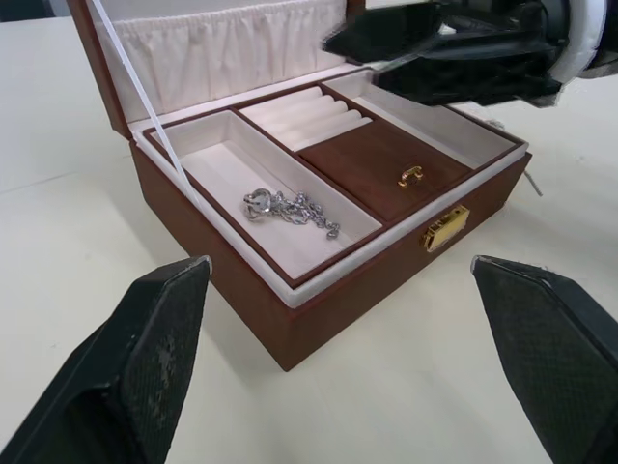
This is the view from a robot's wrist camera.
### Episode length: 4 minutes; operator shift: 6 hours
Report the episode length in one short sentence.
The episode length is 4 minutes.

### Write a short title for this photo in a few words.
Robot grippers around a jewellery box

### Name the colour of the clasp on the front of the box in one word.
Gold

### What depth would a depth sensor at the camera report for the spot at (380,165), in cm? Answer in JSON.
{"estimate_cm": 23.1}

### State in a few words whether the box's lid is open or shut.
It is open

